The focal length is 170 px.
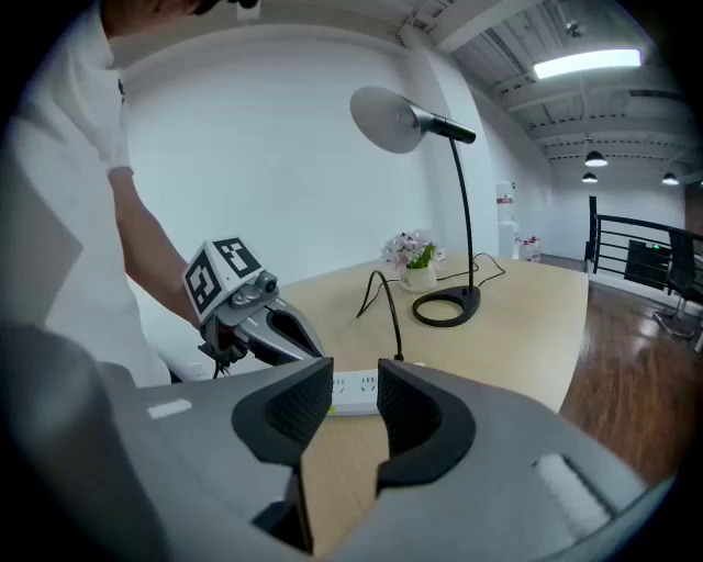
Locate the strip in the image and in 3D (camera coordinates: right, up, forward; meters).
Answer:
[355, 393], at (0.003, -0.151, 0.193)

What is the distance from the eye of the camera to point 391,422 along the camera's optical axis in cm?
8.3

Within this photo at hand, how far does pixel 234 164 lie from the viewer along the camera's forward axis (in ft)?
2.258

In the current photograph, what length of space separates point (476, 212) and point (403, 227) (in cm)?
59.5

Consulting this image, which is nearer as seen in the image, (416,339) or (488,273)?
(416,339)

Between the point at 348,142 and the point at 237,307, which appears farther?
the point at 348,142

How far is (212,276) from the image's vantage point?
0.135 metres

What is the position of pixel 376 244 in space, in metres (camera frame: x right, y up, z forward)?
(0.155, 0.230, 1.078)

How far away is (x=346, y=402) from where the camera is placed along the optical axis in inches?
7.20

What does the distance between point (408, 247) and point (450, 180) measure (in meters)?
1.069

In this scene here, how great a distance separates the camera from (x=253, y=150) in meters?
0.703

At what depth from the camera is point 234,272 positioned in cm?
15.0

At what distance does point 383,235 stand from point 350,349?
0.901 metres

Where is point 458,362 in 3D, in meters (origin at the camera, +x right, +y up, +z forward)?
(0.173, -0.138, 0.228)

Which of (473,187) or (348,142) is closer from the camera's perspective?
(348,142)

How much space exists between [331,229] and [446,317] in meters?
0.799

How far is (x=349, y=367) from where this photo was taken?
27.9 cm

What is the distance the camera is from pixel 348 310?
1.641 ft
